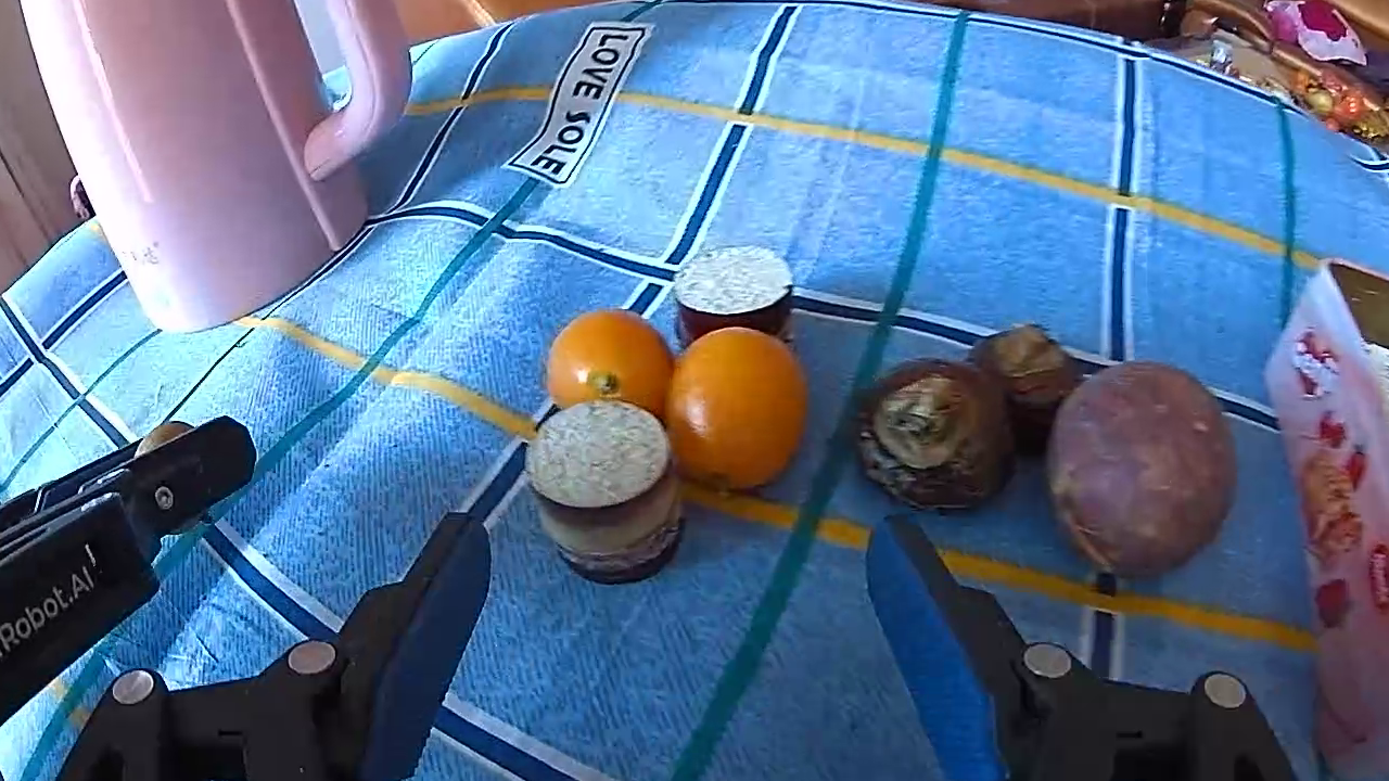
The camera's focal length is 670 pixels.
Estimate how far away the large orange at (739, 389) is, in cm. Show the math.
Actual size ~ 3.8 cm
Endpoints: (720, 489), (752, 330)
Apparent size = sqrt((752 - 720)**2 + (489 - 330)**2) = 162 px
Depth = focal length * actual size / apparent size = 670 * 3.8 / 162 = 15.7 cm
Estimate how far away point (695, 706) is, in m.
0.124
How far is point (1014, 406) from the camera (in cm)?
14.9
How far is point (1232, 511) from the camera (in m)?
0.132
